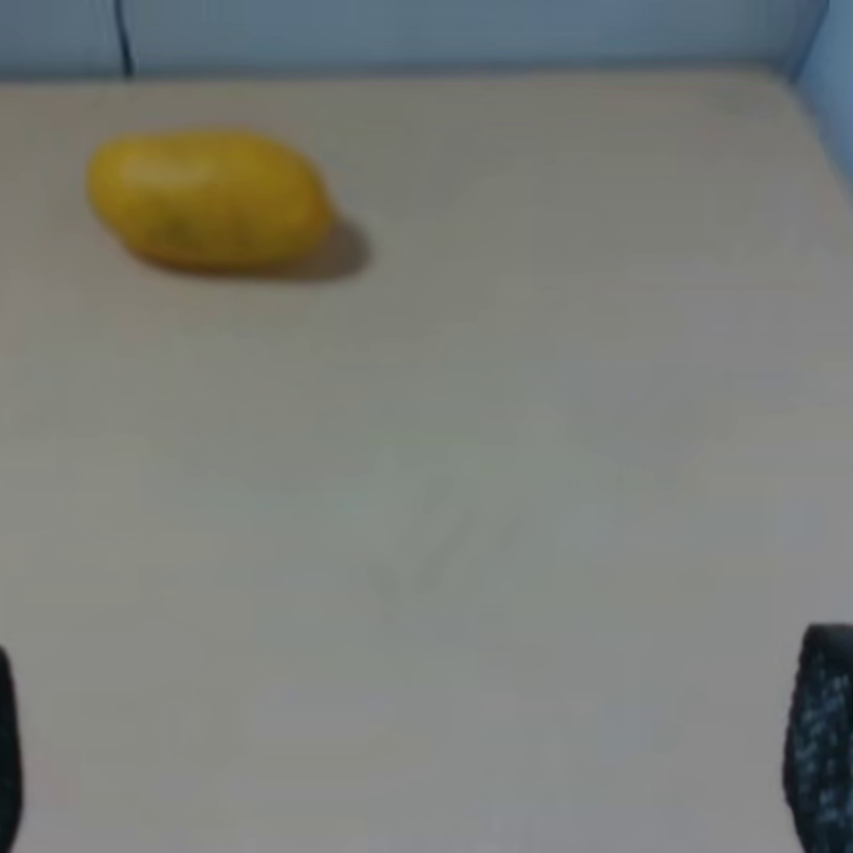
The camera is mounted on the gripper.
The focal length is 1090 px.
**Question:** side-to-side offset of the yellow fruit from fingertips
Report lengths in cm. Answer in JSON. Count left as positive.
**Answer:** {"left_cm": 6.5}

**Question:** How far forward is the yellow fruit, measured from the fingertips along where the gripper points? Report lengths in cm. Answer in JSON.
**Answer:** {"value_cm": 41.3}

